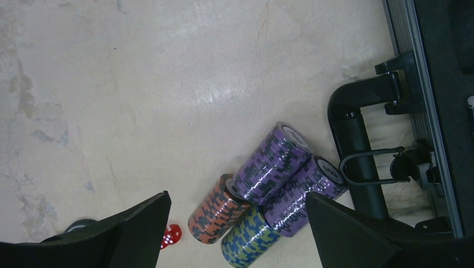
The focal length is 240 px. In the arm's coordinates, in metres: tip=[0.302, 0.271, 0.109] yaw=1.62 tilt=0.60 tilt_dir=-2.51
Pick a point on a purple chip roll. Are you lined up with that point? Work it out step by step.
Purple chip roll: at (318, 178)
Where the gripper would land if lowered straight down: (262, 165)
Error right in the image ≈ 0.044 m
Error up in the image ≈ -0.006 m
Image right, in the arm's axes = (cos(yaw), sin(yaw)) = (cos(1.62), sin(1.62)) = (-0.049, 0.999)
Image up, in the arm's axes = (-sin(yaw), cos(yaw)) = (-0.999, -0.049)
Move = error right × image right + error up × image up = 0.044 × (-0.049, 0.999) + (-0.006) × (-0.999, -0.049) = (0.004, 0.044) m
New position = tip + move = (0.302, 0.271) + (0.004, 0.044) = (0.306, 0.315) m
Distance to move = √(0.004² + 0.044²) = 0.044 m
Lined up (within 0.02 m)? 0.044 ≥ 0.02, so no
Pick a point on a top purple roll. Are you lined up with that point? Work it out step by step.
Top purple roll: at (281, 153)
Where the gripper would land if lowered straight down: (262, 165)
Error right in the image ≈ 0.016 m
Error up in the image ≈ 0.012 m
Image right, in the arm's axes = (cos(yaw), sin(yaw)) = (cos(1.62), sin(1.62)) = (-0.049, 0.999)
Image up, in the arm's axes = (-sin(yaw), cos(yaw)) = (-0.999, -0.049)
Move = error right × image right + error up × image up = 0.016 × (-0.049, 0.999) + 0.012 × (-0.999, -0.049) = (-0.013, 0.015) m
New position = tip + move = (0.302, 0.271) + (-0.013, 0.015) = (0.289, 0.286) m
Distance to move = √((-0.013)² + 0.015²) = 0.01985 m
Lined up (within 0.02 m)? 0.01985 < 0.02, so yes
